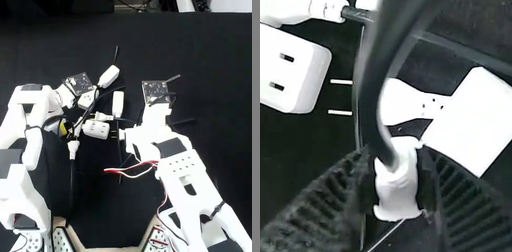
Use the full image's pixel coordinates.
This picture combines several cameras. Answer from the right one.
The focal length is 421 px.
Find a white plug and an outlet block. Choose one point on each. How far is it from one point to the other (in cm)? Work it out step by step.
White plug: pixel (396, 186), depth ≈ 12.1 cm
Outlet block: pixel (265, 75), depth ≈ 16.3 cm
Gap in the image plane ≈ 6.4 cm
Depth gap = 16.3 − 12.1 = 4.2 cm
Distance = √(gap in the image plane² + depth gap²) = √(6.4² + 4.2²) = 7.7 cm
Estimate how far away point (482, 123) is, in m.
0.156
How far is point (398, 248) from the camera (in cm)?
17.3
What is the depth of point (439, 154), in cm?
12.7
